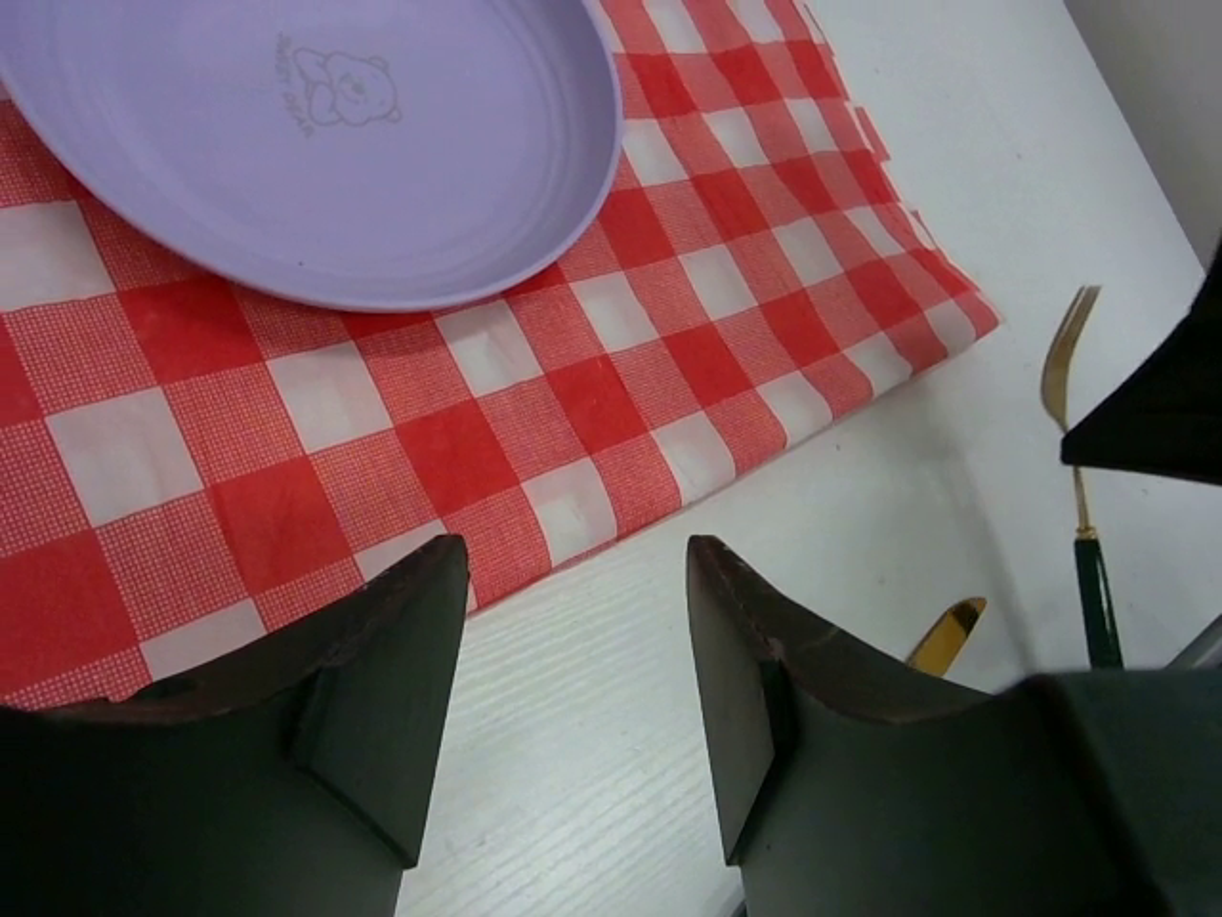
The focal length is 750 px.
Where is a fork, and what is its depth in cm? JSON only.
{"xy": [1083, 535], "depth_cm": 33.5}
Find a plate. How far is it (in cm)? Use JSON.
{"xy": [354, 153], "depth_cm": 25.6}
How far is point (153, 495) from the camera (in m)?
0.20
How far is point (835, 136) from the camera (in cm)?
38.7
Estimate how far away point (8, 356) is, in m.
0.20
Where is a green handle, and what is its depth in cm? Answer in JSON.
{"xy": [1093, 574], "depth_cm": 32.9}
